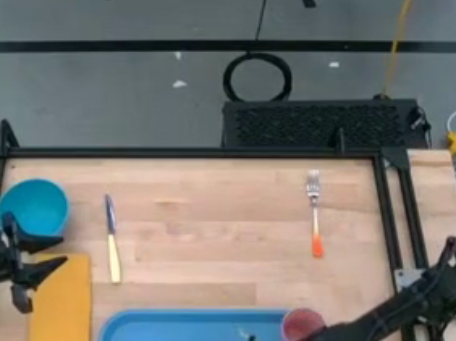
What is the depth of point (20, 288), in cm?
83.1
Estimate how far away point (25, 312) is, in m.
0.86
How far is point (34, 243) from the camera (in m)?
0.91
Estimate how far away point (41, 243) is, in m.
0.91
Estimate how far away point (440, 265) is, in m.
0.66
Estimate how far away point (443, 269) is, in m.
0.65
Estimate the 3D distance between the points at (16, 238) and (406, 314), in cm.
63.3
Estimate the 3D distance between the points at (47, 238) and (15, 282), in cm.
10.1
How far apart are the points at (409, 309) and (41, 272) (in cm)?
58.0
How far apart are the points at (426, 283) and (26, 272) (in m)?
0.60
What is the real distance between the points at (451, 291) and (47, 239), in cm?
63.2
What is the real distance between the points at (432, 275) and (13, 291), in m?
0.61
